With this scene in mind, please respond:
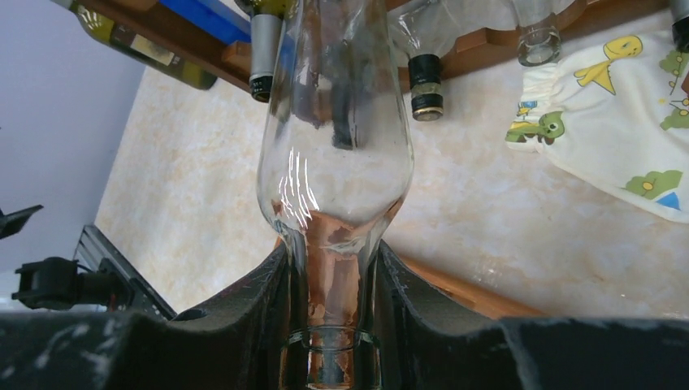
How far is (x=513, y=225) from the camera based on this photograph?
289mm

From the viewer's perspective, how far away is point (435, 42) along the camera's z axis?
0.321m

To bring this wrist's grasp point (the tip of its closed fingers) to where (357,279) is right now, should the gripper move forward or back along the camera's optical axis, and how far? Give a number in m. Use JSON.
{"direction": "back", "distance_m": 0.039}

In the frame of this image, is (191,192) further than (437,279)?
Yes

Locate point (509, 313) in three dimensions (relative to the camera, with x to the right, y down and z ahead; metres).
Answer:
(0.113, 0.080, 0.240)

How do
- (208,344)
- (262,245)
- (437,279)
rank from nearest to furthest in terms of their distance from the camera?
(208,344) < (437,279) < (262,245)

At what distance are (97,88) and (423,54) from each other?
89.3 cm

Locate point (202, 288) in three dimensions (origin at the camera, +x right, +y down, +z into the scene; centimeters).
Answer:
(-22.0, 14.0, 54.0)

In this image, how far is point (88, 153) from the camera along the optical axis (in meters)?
0.896

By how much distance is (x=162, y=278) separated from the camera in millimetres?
624

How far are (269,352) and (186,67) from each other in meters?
0.634

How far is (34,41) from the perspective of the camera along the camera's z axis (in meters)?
0.769

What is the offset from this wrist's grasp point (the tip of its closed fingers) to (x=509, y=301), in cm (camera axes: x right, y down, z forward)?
(12.6, 5.7, 10.9)

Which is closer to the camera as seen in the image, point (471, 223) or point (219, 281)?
point (471, 223)

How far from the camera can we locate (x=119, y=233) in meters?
0.789

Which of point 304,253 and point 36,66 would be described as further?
point 36,66

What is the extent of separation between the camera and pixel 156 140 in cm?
76.3

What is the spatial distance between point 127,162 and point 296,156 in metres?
0.897

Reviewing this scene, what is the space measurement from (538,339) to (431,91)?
31.0cm

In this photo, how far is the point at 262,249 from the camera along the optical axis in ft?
1.549

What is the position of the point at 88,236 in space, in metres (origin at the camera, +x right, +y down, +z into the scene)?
(-0.661, 0.101, 0.895)

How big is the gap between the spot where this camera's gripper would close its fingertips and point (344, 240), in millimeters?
38

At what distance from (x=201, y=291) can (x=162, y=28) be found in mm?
389

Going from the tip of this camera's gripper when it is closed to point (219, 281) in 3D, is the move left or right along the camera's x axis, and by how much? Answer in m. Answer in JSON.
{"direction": "left", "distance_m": 0.181}

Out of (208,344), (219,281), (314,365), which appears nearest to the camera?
(208,344)

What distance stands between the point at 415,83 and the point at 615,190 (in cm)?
18.0

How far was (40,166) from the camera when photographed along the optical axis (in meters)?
0.838
